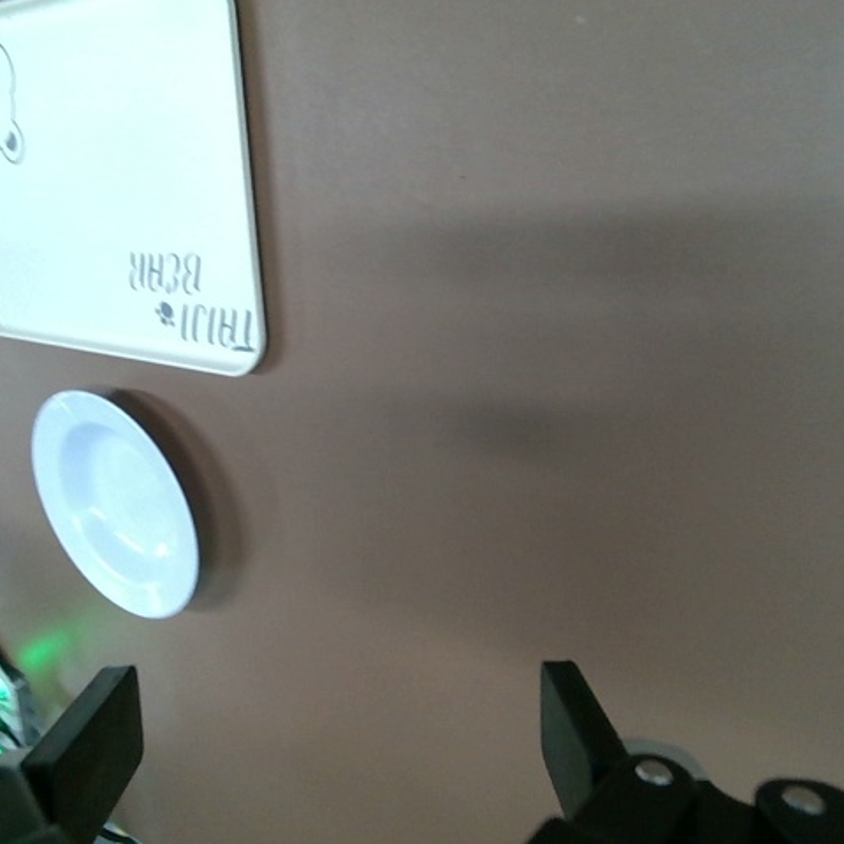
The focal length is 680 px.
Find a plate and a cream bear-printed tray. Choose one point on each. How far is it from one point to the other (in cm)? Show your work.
Plate: pixel (115, 505), depth ≈ 65.1 cm
Cream bear-printed tray: pixel (88, 118), depth ≈ 50.7 cm
Offset in the image plane ≈ 31.0 cm
Depth offset = 65.1 − 50.7 = 14.4 cm
Total distance = √(offset in the image plane² + depth offset²) = √(31.0² + 14.4²) = 34.2 cm
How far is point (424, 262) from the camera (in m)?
0.397
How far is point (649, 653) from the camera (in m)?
0.398
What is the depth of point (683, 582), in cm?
37.3
